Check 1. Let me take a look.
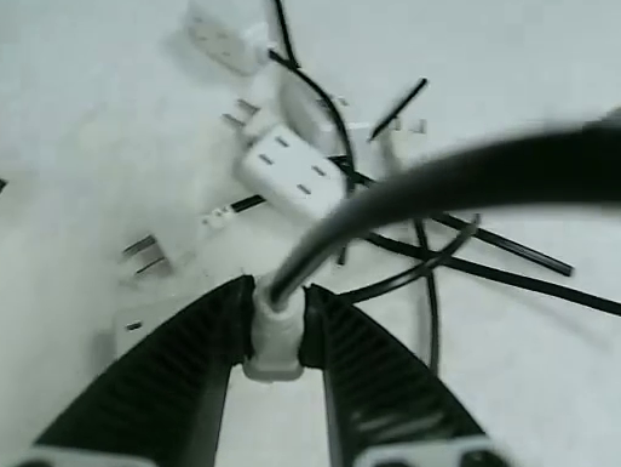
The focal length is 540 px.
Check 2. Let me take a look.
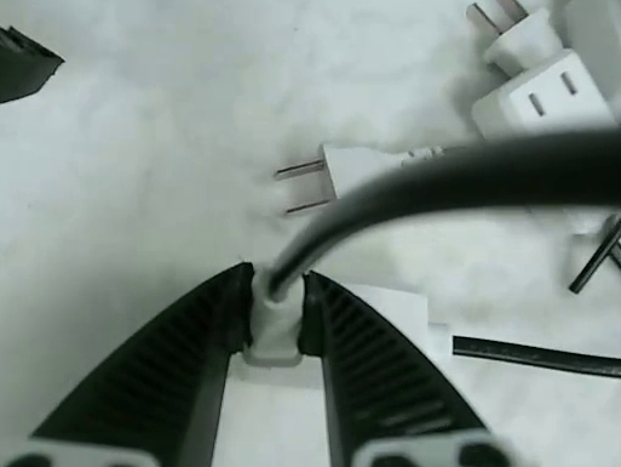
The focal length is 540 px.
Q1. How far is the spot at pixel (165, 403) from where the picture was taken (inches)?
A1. 3.6

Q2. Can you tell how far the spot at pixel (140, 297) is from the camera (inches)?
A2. 6.2

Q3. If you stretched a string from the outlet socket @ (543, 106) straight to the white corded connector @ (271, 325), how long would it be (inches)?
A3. 3.8

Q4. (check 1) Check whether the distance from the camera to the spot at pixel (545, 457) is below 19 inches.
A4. Yes

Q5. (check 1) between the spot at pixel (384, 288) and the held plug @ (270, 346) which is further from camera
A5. spot at pixel (384, 288)

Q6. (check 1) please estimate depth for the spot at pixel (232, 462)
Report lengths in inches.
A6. 8.2

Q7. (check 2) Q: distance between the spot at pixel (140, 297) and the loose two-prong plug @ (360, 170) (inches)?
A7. 2.9

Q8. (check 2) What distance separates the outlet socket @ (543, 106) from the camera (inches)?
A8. 6.0

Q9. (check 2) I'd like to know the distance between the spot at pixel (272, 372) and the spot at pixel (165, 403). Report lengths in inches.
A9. 2.6

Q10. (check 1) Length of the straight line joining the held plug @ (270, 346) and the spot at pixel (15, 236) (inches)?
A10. 7.1

